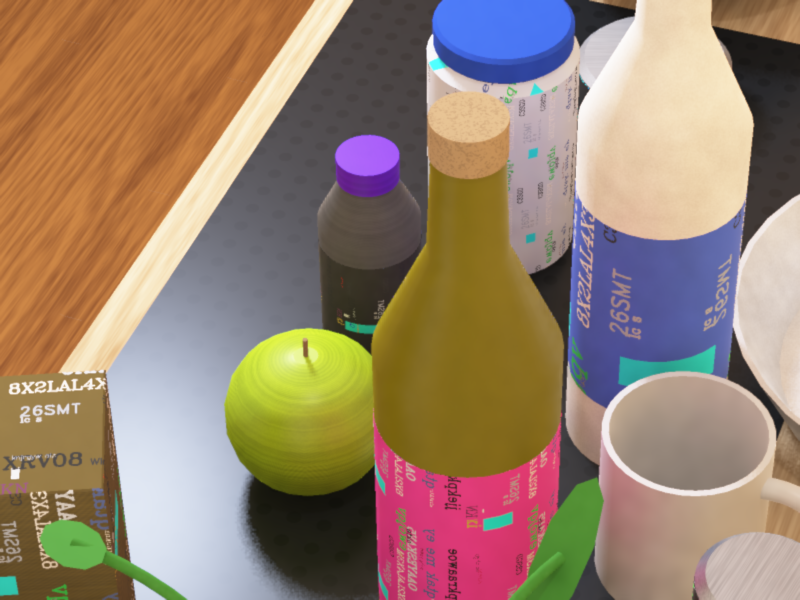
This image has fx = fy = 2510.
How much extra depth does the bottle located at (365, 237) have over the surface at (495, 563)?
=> 159 millimetres
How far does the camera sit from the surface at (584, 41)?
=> 1446 millimetres
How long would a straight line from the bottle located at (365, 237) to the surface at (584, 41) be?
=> 312 millimetres
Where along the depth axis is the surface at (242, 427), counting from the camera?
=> 1152 millimetres
